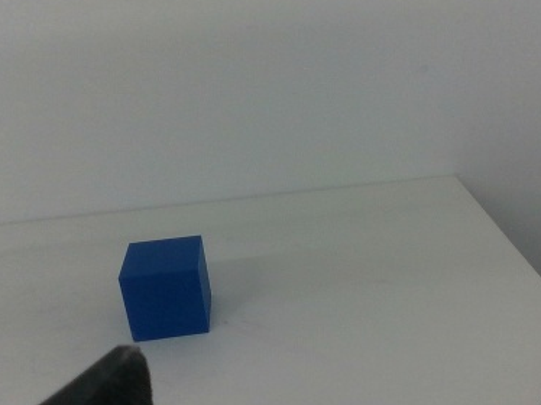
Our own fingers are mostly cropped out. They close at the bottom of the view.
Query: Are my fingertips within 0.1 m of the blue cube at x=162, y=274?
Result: No
